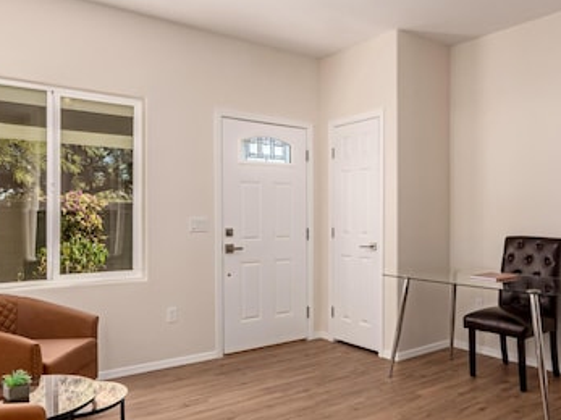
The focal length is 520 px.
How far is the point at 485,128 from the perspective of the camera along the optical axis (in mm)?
4419

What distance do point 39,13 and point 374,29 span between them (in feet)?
8.35

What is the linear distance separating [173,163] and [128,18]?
3.83 feet

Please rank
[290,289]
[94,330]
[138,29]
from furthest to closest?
1. [290,289]
2. [138,29]
3. [94,330]

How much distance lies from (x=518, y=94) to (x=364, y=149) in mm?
1360

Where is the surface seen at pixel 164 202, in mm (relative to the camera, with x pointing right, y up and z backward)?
(-922, 64, -4256)

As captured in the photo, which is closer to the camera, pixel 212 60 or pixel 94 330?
pixel 94 330

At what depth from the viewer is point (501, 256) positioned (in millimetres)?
4257

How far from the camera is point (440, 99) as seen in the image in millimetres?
4645

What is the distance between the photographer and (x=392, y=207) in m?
4.36

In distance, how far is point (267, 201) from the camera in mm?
4835

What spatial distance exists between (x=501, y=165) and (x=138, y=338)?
128 inches

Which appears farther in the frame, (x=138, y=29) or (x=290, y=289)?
(x=290, y=289)

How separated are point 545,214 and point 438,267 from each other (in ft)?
3.33

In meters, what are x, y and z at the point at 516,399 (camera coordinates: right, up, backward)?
(1.54, -1.23, -3.33)

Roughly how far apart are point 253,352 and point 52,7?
3145 mm

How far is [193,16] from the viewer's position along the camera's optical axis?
4153mm

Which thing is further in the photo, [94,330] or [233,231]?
[233,231]

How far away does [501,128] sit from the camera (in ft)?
14.1

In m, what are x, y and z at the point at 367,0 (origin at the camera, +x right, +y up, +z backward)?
(0.64, 1.53, -3.74)

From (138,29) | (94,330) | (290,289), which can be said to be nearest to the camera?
(94,330)

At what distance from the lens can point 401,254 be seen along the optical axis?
14.2 ft

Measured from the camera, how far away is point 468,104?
15.0ft
